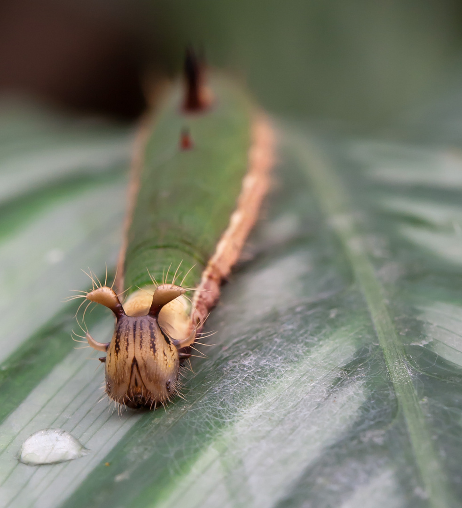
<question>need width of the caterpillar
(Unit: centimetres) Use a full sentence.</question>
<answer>To fit around the caterpillar, the fingers should spread 1.1 cm.</answer>
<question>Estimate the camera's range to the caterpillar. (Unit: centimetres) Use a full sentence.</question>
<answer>The caterpillar appears at a camera distance of 6.6 cm.</answer>
